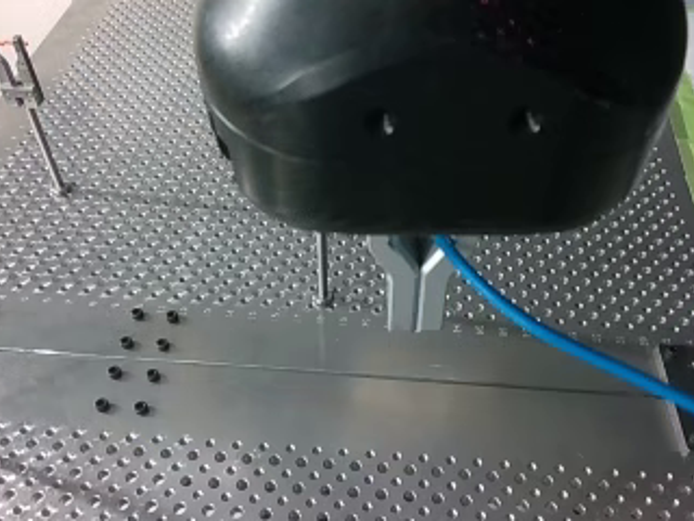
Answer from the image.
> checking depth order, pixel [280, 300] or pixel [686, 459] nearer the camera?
pixel [686, 459]
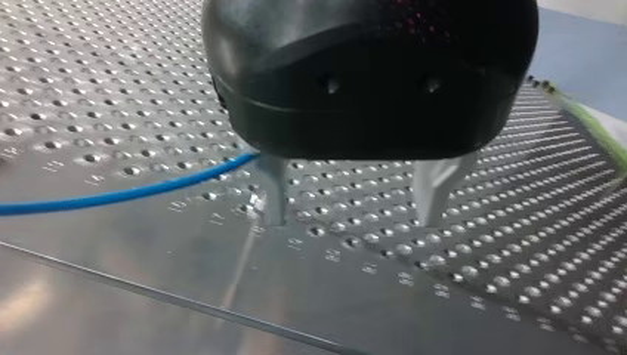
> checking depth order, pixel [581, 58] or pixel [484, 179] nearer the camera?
pixel [484, 179]
